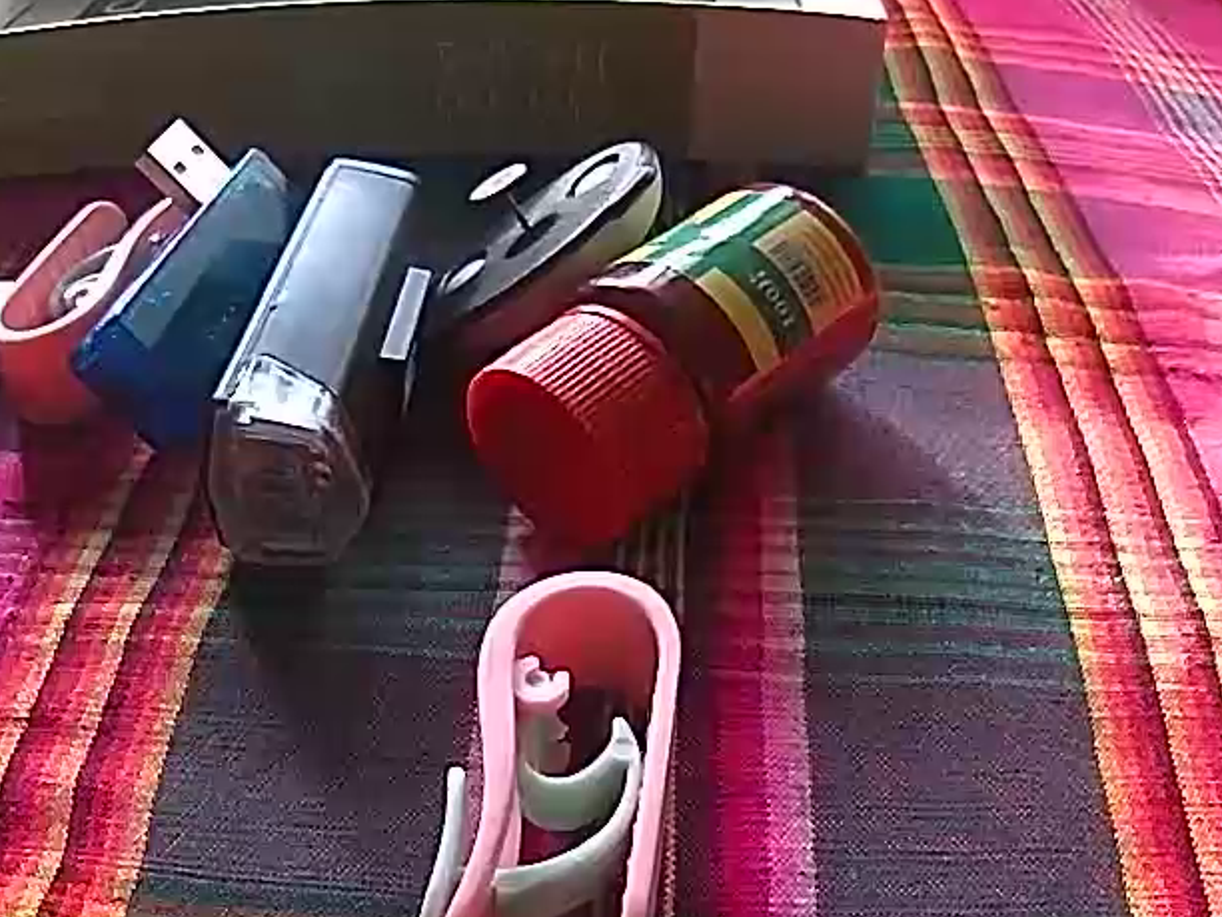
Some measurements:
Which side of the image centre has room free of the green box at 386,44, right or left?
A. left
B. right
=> B
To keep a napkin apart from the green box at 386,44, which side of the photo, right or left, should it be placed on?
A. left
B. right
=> B
